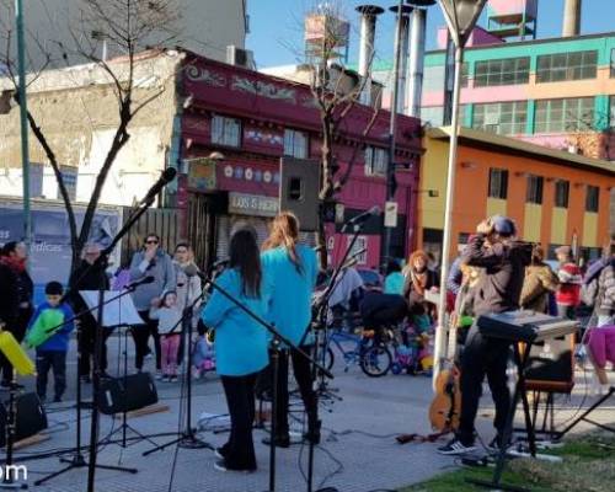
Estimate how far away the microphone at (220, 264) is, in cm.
610.7
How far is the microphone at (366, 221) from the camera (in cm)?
732.4
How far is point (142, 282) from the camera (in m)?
5.895
